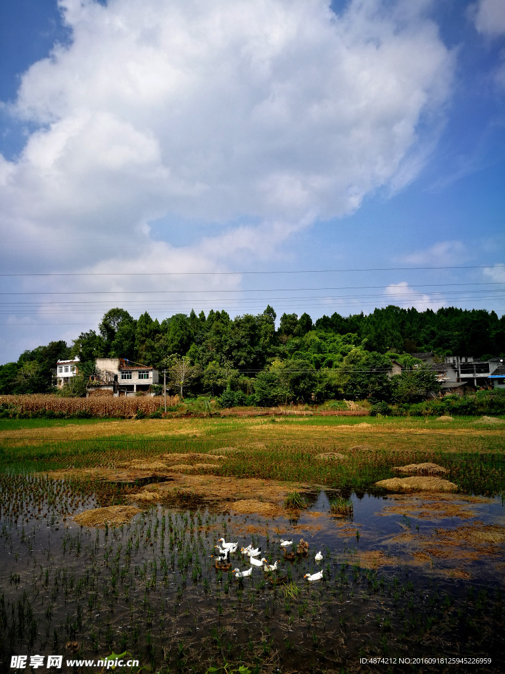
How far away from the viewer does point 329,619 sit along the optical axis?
288 inches

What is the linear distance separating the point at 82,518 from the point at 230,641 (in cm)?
762

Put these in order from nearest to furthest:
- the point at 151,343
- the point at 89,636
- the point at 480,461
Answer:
the point at 89,636 → the point at 480,461 → the point at 151,343

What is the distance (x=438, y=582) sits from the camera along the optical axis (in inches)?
338

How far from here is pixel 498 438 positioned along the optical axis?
28562 millimetres

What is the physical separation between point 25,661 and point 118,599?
1847 mm

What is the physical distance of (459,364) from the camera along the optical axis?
75562mm

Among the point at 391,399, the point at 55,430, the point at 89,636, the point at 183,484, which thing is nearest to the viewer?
the point at 89,636

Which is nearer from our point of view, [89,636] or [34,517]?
[89,636]

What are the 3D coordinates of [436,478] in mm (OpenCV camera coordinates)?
(7249, 5589, 16625)

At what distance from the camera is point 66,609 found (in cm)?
772

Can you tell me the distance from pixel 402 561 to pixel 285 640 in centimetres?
398

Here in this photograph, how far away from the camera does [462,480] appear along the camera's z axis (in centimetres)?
1734

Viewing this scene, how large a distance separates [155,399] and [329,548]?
46.2 metres

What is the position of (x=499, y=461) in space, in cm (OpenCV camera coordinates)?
(1230, 621, 2100)

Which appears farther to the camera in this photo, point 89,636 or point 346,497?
point 346,497

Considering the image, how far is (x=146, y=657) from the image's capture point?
644 centimetres

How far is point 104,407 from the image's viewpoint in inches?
2007

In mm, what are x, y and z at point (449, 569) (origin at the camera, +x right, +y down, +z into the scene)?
(4260, 5014, 9117)

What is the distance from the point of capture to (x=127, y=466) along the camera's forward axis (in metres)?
21.4

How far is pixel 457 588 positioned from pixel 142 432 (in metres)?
30.3

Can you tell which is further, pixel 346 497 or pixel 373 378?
pixel 373 378

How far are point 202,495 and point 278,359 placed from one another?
50.6 meters
